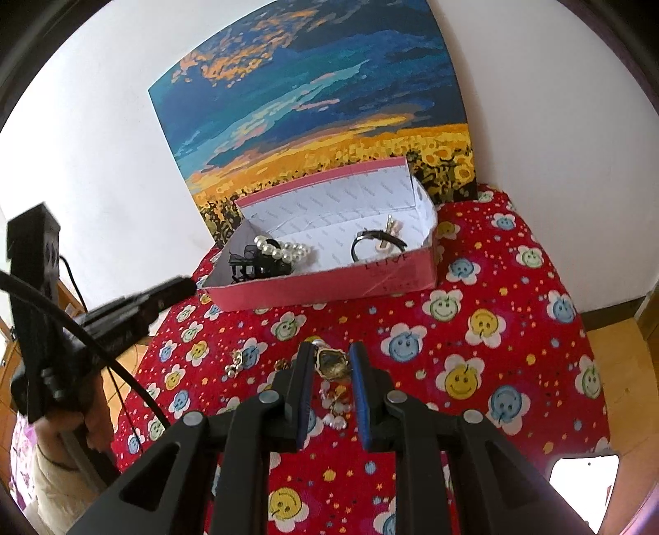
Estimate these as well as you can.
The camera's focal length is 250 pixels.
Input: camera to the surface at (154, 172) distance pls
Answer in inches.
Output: Approx. 17.4 in
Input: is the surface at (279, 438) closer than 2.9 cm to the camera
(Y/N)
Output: N
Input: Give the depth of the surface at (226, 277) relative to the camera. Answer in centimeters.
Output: Approx. 34.1 cm
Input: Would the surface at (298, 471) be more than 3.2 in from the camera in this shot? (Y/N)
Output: Y
